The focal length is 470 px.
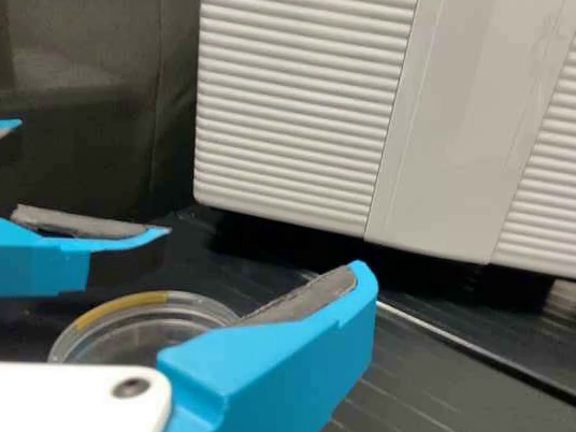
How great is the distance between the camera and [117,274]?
0.260 m

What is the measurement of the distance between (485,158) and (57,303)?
0.890 feet

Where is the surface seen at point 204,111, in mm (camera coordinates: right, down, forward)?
(-53, -67, 303)

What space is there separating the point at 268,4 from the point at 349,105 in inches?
2.87

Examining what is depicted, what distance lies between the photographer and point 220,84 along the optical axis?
0.959 feet

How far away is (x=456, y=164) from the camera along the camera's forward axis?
281mm

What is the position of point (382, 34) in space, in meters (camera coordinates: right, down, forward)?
(0.052, -0.101, 0.259)

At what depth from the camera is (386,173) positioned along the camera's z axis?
0.290 metres

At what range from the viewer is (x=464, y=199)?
0.947 ft

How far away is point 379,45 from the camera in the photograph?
0.860ft

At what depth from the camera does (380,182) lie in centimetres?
29.4

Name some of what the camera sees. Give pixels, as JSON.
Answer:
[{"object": "clear petri dish", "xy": [129, 328]}]

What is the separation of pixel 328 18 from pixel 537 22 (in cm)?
11.0

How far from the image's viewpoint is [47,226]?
0.262 metres

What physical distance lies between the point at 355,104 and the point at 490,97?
0.249 feet
